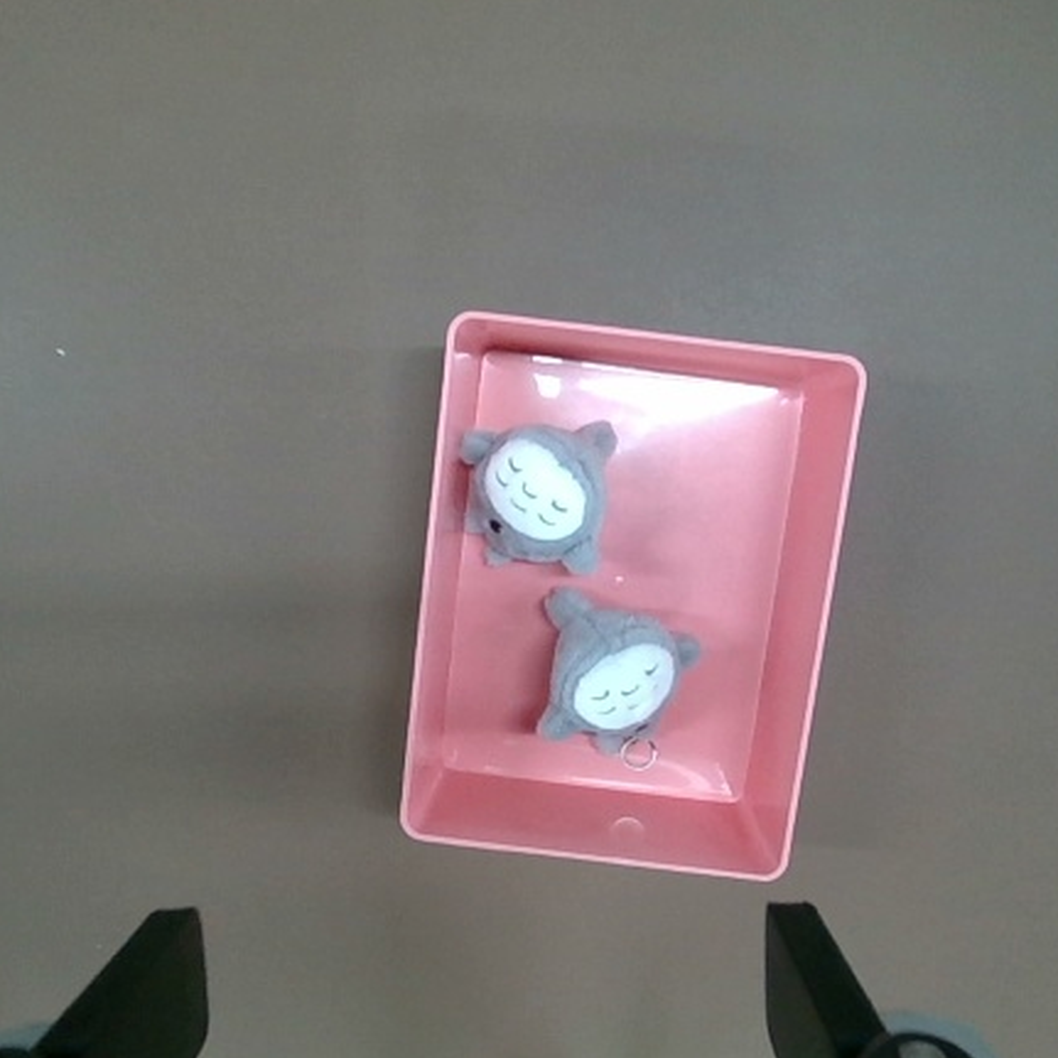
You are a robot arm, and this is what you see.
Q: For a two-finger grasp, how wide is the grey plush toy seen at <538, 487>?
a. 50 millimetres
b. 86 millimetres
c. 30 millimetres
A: b. 86 millimetres
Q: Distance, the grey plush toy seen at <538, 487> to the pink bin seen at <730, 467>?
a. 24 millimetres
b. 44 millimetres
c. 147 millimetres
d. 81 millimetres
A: c. 147 millimetres
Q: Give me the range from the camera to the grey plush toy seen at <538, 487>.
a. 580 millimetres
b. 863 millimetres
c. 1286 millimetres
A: a. 580 millimetres
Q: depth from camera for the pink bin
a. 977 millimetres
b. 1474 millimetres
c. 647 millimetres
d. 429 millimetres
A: c. 647 millimetres
